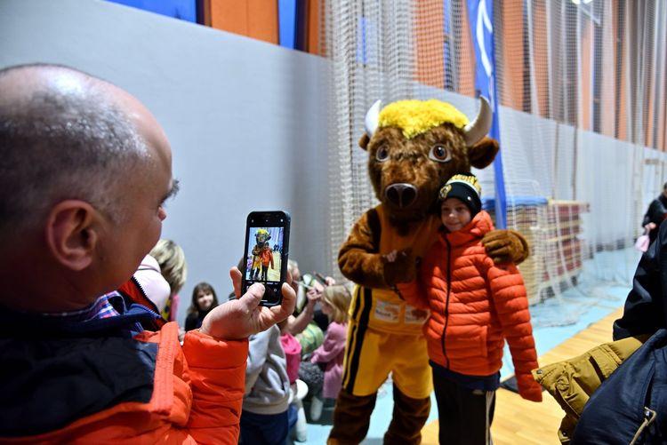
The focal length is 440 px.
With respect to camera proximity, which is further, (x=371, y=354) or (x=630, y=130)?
(x=630, y=130)

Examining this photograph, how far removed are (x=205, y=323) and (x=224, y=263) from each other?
170 cm

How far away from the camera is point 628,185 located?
14.3 feet

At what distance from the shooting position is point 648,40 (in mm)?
4086

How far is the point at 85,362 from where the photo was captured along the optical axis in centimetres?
43

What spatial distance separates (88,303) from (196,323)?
4.87 feet

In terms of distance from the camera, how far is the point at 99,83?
1.53ft

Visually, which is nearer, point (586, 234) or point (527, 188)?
point (527, 188)

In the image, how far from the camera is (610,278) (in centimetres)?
404

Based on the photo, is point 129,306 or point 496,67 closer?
point 129,306

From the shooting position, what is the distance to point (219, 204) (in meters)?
2.25

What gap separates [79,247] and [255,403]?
1187 millimetres

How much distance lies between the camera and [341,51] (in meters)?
2.40

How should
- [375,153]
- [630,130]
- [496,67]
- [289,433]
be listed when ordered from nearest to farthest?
1. [375,153]
2. [289,433]
3. [496,67]
4. [630,130]

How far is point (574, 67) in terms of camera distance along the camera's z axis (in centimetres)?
346

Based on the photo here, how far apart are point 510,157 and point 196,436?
2781mm

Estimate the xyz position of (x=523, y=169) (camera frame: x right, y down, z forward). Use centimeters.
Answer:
(132, -37, 306)

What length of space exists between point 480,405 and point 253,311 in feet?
3.32

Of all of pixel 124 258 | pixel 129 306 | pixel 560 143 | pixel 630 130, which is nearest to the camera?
pixel 124 258

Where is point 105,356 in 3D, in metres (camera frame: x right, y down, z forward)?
(-0.23, 0.14, 0.45)

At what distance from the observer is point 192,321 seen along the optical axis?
6.27ft

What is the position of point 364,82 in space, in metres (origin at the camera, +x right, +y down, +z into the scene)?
(0.17, -0.78, 2.44)

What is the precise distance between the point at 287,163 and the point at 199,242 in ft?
2.20
